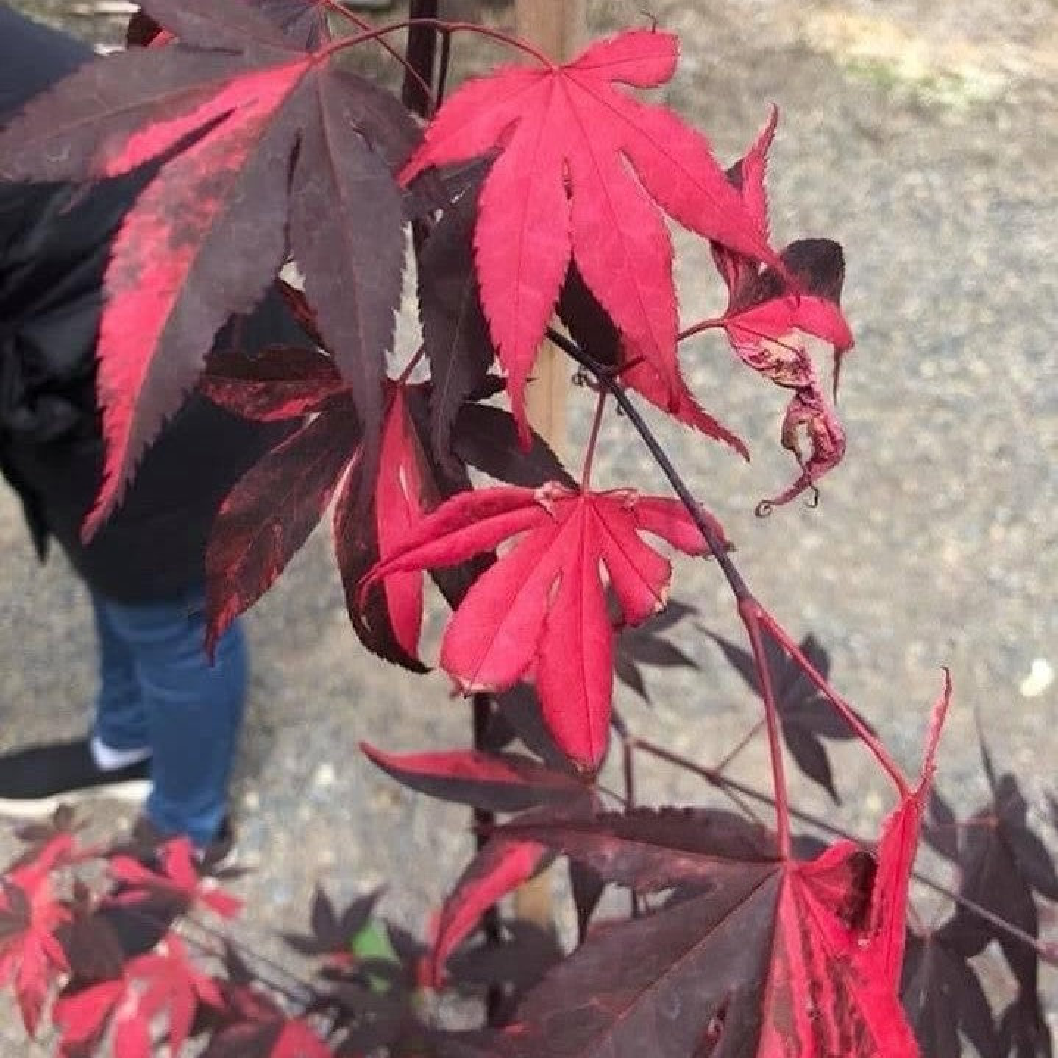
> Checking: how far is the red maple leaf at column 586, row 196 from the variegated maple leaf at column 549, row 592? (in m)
0.07
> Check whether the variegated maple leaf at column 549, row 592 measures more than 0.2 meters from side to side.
no
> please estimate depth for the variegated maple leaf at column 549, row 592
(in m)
0.38
